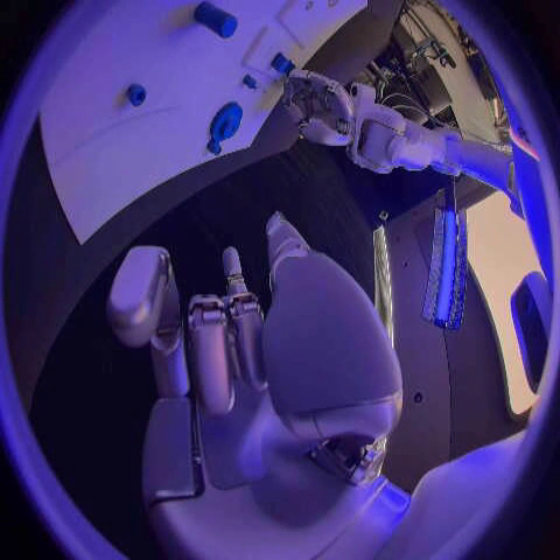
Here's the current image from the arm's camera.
Straight-line distance, the surface at x=366, y=242 to the surface at x=355, y=237: 435 millimeters.
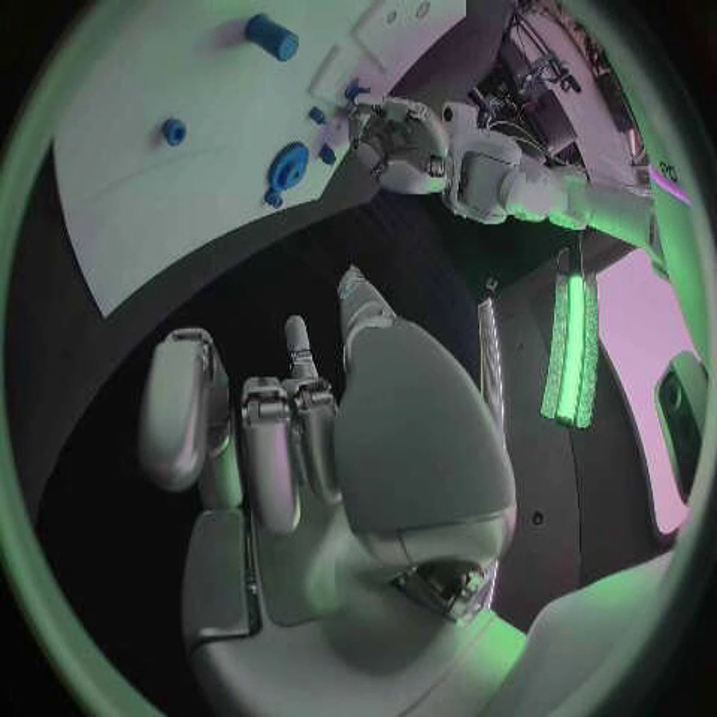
Straight-line distance, the surface at x=295, y=214 to the surface at x=501, y=354: 2345 millimeters.
